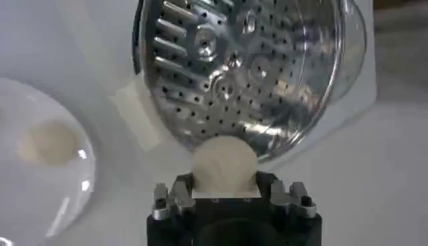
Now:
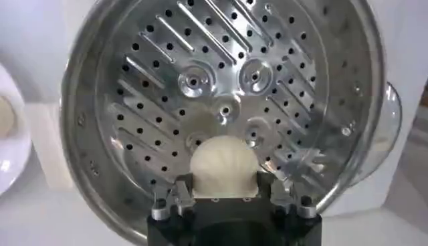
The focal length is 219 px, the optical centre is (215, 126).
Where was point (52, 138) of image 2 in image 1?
[137, 111]
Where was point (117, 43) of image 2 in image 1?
[146, 33]
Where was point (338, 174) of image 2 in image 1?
[330, 67]
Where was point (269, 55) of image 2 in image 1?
[249, 2]
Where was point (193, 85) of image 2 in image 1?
[205, 45]
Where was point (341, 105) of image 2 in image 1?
[313, 18]
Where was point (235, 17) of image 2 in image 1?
out of view
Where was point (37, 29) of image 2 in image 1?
[59, 61]
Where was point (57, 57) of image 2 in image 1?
[83, 77]
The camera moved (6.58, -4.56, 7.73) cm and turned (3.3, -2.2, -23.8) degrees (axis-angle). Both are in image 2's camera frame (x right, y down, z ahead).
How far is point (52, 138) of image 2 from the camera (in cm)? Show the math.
Same point in image 1: (137, 111)
Lens distortion: small
Corrected for the turn = (137, 111) rotated by (-3.3, 2.2, 23.8) degrees = (156, 95)
Shift in x = 156 - 52 = 104 px
Pixels from centre = 156 - 215 = -59 px
Depth = (focal length * move right - pixels from centre * move ahead) / shift = (219 * 6.58 - (-59) * 7.73) / 104 = (1441.02 - (-456.07)) / 104 = 1897.09 / 104 = 18.2 cm
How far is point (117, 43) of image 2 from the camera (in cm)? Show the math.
Same point in image 1: (146, 33)
Lens distortion: small
Corrected for the turn = (146, 33) rotated by (-3.3, 2.2, 23.8) degrees = (196, 30)
Shift in x = 196 - 117 = 79 px
Pixels from centre = 196 - 215 = -19 px
Depth = (focal length * move right - pixels from centre * move ahead) / shift = (219 * 6.58 - (-19) * 7.73) / 79 = (1441.02 - (-146.87)) / 79 = 1587.89 / 79 = 20.1 cm
